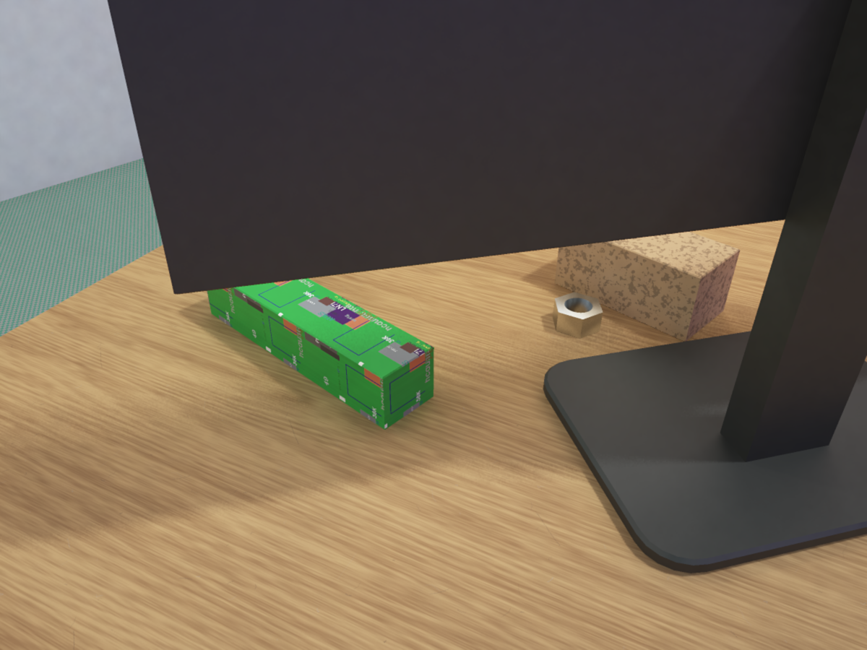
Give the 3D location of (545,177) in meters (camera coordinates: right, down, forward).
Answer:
(0.047, -0.062, 0.304)

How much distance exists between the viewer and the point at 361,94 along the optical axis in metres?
0.265

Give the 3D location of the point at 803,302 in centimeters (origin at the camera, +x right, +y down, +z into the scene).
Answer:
(17.8, -1.1, 34.7)

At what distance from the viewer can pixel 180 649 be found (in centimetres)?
32.1

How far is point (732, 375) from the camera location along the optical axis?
0.471 m

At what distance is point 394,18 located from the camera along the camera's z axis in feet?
0.833

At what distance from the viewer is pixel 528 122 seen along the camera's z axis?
0.946ft

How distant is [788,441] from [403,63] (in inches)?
11.81

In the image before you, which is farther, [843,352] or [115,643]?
[843,352]

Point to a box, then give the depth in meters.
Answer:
(333, 345), 0.443 meters

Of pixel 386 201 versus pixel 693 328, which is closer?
pixel 386 201

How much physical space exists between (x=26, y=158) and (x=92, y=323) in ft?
8.743

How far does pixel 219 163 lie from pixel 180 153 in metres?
0.014

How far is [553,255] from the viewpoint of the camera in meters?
0.626

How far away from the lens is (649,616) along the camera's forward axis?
0.336 meters

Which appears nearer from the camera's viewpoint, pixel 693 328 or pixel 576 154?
pixel 576 154

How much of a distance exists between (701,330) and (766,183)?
0.697 ft

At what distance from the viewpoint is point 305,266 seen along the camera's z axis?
0.298 m
